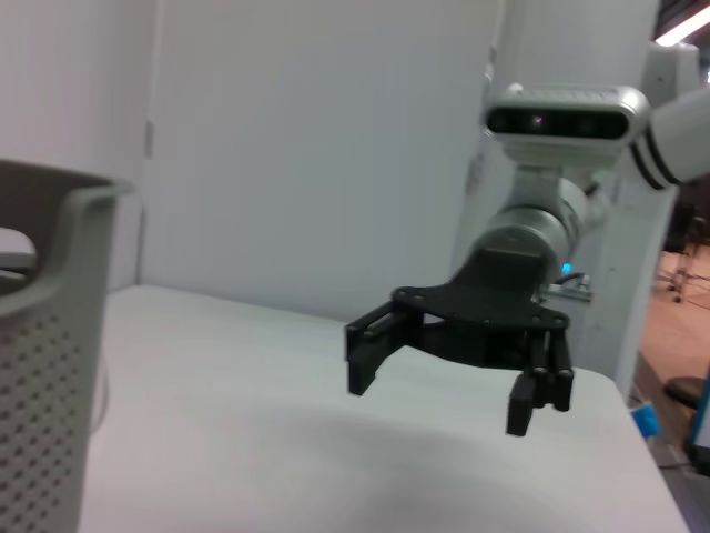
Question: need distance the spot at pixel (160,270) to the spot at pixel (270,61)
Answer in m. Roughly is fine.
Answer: Around 0.30 m.

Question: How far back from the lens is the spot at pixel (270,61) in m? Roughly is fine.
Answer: Roughly 0.81 m from the viewpoint.

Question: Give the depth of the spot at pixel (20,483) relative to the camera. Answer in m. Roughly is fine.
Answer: I'd estimate 0.28 m.

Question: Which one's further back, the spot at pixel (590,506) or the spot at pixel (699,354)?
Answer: The spot at pixel (699,354) is deeper.

